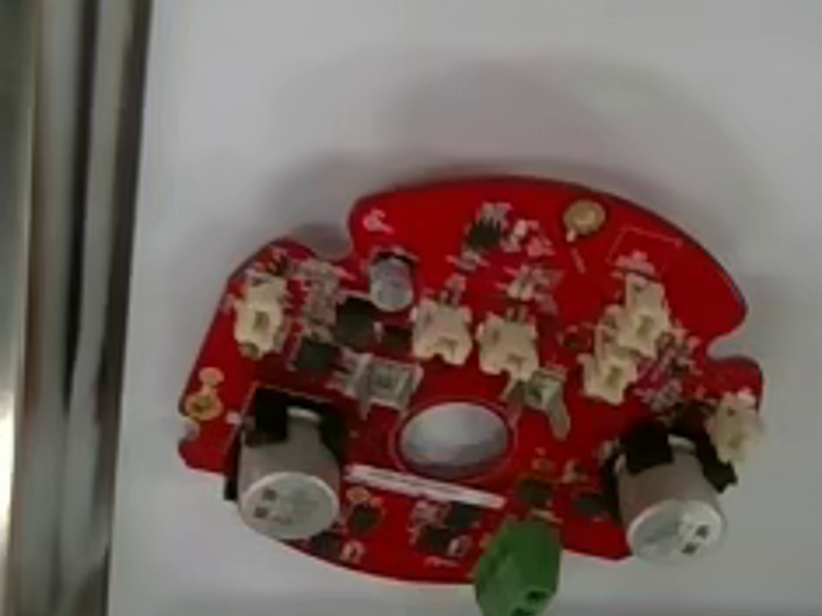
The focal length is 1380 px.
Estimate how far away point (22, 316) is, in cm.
19.0
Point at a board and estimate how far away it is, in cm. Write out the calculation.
Position in the image: (466, 404)
Opposite edges: (185, 417), (712, 347)
Size in pixels = √((712 - 185)² + (417 - 347)²) = 532 px
True size ≈ 8.5 cm
Depth = focal length × true size / size in pixels = 1380 × 8.5 / 532 = 22.0 cm
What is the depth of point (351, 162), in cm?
21.2
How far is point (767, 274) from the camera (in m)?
0.228
